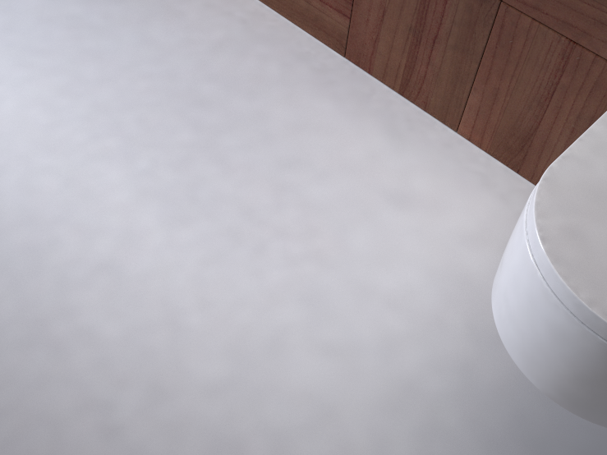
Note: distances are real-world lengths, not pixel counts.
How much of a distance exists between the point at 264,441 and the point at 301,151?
0.60 m

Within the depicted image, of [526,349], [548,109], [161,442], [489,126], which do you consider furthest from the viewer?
[489,126]

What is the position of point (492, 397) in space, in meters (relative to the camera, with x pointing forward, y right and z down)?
(1.15, 0.30, 0.27)

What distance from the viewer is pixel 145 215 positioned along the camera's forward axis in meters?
1.32

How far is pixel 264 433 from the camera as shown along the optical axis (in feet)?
3.56

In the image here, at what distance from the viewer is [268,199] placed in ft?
4.49

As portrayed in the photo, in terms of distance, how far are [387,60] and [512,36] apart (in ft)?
1.05

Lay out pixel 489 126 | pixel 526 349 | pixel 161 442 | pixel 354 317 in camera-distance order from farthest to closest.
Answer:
pixel 489 126 → pixel 354 317 → pixel 161 442 → pixel 526 349

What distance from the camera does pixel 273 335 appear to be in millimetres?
1188

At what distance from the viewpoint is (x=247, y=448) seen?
3.50ft

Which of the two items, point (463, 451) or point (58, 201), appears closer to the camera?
point (463, 451)

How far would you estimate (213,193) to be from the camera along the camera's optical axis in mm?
1366

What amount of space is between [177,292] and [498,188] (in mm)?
657

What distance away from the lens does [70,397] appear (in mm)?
1094

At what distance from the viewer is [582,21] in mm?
1183

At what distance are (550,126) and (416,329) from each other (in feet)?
1.51

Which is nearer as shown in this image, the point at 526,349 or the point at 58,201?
the point at 526,349

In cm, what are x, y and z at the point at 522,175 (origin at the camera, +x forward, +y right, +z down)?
(145, 44, -10)

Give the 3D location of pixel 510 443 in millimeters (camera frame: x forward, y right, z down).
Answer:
(1106, 314, 327)

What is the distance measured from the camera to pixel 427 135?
151cm

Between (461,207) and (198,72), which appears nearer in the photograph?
(461,207)

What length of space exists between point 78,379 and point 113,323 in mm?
110

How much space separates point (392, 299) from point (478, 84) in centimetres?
47
